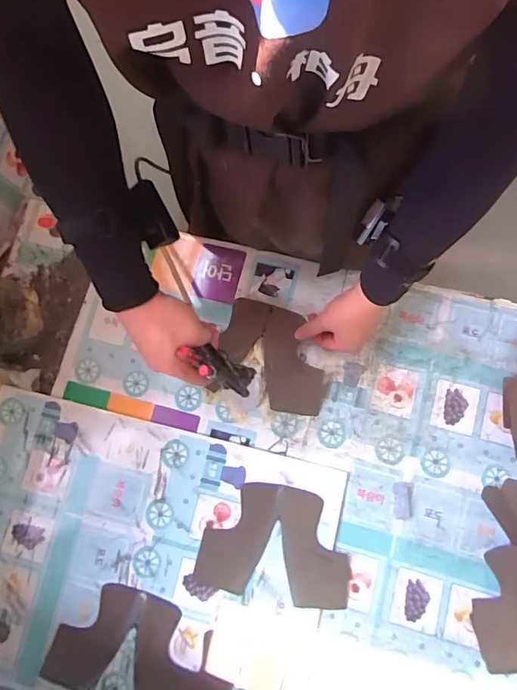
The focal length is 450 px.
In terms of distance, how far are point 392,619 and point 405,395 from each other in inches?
11.57

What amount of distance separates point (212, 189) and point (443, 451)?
465 millimetres

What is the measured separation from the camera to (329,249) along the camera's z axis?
52.6cm

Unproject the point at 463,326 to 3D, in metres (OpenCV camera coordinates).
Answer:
(0.304, -0.028, 0.649)

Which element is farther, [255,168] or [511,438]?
[511,438]

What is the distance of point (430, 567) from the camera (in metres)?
0.621

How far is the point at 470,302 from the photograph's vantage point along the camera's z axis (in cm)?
64.2

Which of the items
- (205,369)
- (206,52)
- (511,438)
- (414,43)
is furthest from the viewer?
(511,438)

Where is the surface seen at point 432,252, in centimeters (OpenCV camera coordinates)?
(18.0, -9.6, 45.0)

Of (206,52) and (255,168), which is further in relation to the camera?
(255,168)

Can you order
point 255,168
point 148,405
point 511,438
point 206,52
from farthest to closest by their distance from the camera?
1. point 148,405
2. point 511,438
3. point 255,168
4. point 206,52

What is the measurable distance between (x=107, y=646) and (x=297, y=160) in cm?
67.6

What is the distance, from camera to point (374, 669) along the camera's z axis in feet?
2.032

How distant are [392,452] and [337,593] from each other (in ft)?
0.663

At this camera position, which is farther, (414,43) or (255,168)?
(255,168)

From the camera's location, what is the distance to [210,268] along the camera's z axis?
0.704m

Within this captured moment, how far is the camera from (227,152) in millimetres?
413

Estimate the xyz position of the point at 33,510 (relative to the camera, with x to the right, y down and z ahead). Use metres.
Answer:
(-0.318, 0.232, 0.688)

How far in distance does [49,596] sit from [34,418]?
245 millimetres

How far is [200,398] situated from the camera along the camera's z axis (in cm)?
68.4

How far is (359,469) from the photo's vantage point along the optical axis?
643mm

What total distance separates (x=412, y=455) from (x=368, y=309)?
240 mm

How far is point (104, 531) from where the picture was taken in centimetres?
67.8
